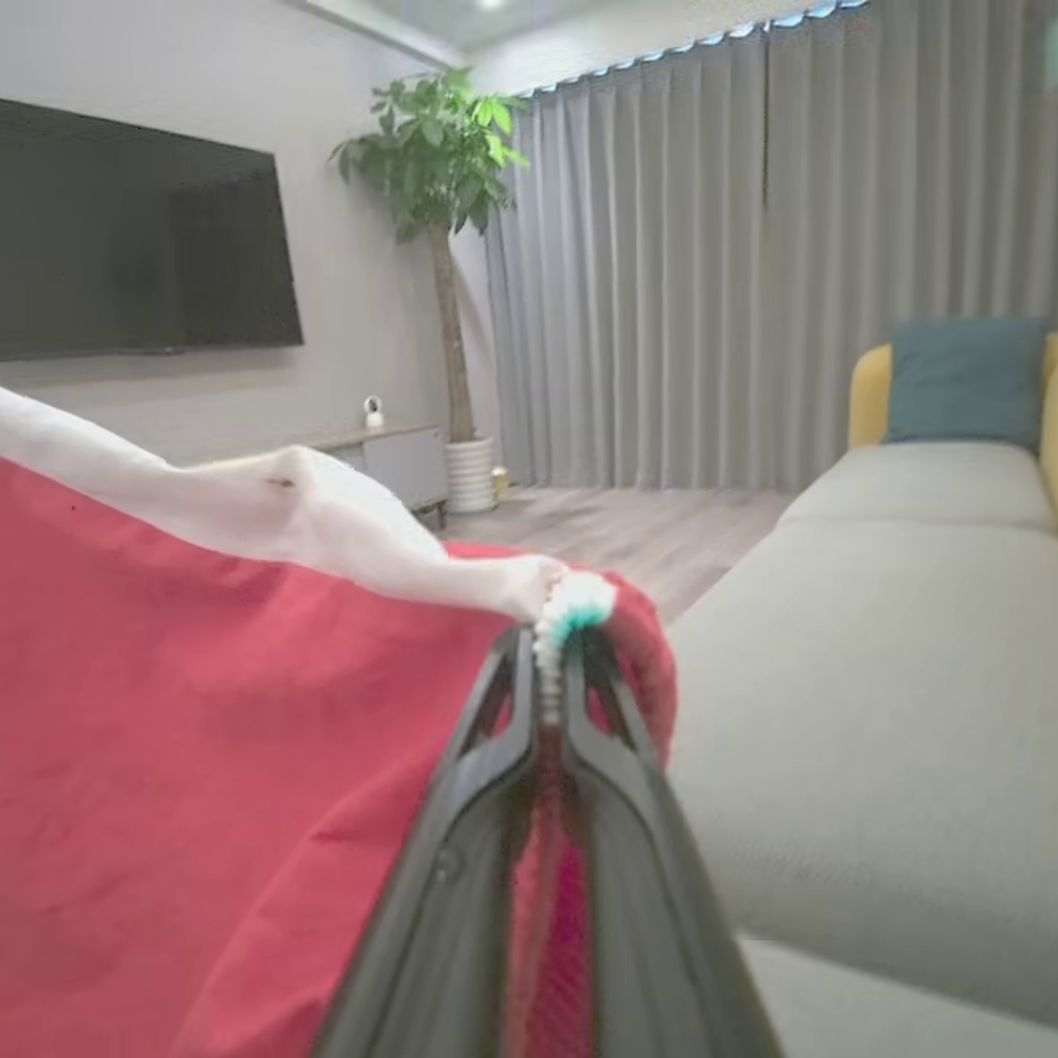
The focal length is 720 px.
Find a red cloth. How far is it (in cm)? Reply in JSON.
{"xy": [162, 763], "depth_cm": 17.8}
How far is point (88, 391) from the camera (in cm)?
233.1
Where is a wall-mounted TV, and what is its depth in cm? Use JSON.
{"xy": [100, 219], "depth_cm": 224.9}
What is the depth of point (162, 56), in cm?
240.8
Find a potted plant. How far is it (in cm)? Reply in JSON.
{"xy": [432, 147], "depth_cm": 311.2}
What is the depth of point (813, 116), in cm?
319.0
